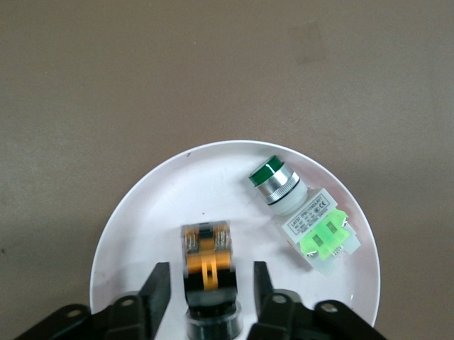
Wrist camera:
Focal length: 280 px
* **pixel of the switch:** (206,261)
